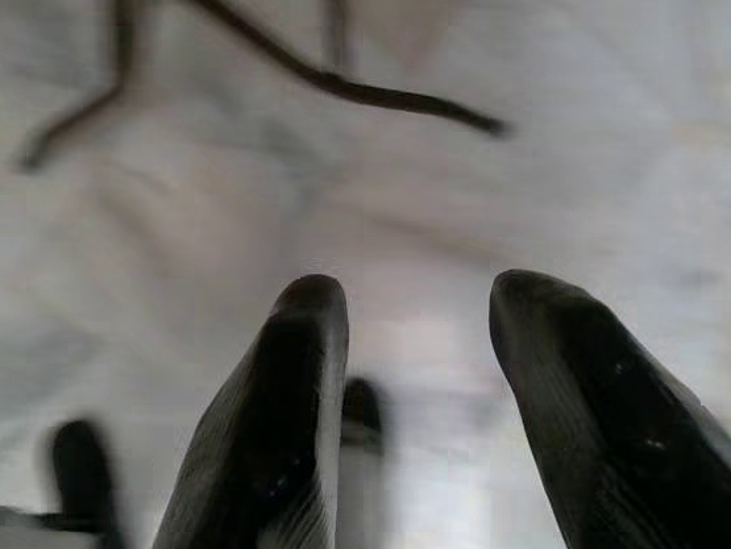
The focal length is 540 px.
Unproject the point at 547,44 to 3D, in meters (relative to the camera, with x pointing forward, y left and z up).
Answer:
(0.802, -0.279, 0.353)

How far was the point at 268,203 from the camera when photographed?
76.6 centimetres

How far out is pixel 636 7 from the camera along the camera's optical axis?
804 mm

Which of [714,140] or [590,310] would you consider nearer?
[590,310]

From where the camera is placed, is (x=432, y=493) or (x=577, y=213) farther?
(x=577, y=213)

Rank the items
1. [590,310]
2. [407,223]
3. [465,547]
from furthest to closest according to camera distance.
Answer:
[407,223], [465,547], [590,310]

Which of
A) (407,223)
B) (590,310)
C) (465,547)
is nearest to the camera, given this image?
(590,310)

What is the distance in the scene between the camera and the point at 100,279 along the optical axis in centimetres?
74.8

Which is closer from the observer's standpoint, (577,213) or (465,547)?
(465,547)

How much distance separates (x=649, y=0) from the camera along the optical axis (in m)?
0.804

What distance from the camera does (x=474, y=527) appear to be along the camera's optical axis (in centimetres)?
63.4

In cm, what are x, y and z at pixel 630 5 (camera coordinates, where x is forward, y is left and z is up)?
(80.5, -40.9, 41.5)

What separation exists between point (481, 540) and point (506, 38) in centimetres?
69.8

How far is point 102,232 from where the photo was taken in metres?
0.761

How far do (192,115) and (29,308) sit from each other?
357 millimetres

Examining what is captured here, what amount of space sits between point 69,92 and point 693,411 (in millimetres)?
921

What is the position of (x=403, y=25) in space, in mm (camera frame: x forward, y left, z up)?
(808, -59, 385)

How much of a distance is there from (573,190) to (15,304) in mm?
813

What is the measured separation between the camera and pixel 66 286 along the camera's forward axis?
0.748 meters

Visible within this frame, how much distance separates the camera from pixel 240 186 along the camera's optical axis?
769 mm

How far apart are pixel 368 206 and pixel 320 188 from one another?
0.073m

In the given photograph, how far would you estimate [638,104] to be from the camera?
78.5 centimetres

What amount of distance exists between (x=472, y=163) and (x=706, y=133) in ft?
1.141
